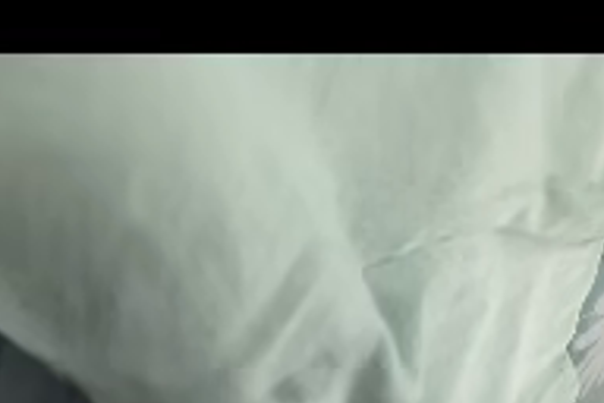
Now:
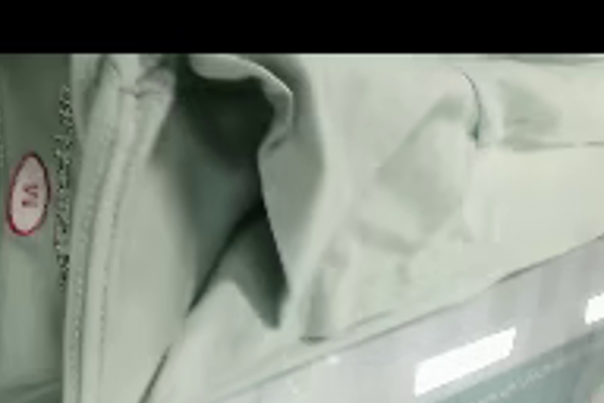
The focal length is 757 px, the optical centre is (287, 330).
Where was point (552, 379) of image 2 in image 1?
out of view
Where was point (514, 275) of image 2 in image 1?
out of view
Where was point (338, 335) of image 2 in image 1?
out of view
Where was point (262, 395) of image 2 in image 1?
out of view
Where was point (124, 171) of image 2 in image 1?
out of view
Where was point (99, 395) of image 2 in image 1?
out of view
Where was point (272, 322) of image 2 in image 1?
out of view
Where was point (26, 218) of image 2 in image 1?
out of view
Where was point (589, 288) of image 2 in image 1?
out of view
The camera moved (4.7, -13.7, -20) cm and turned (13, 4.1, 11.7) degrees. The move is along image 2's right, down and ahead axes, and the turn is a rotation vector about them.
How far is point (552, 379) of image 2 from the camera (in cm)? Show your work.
Match in image 1: out of view, so can't triangulate
Depth ≈ 65.2 cm
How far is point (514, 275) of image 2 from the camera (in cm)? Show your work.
Match in image 1: out of view, so can't triangulate
Depth ≈ 52.6 cm
